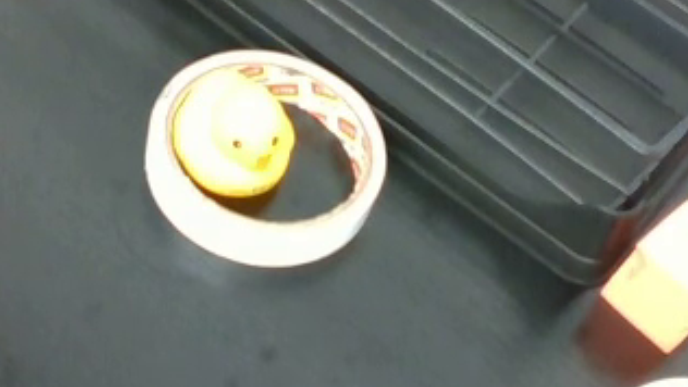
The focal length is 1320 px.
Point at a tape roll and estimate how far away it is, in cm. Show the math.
Position in the image: (249, 242)
Edges: (155, 104), (369, 211)
Apparent size = sqrt((369 - 155)**2 + (211 - 104)**2) = 239 px
Physical size ~ 9.1 cm
Distance from the camera = focal length * physical size / apparent size = 1320 * 9.1 / 239 = 50.3 cm
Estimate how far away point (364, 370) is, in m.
0.483
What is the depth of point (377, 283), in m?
0.506
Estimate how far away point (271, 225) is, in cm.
48.7
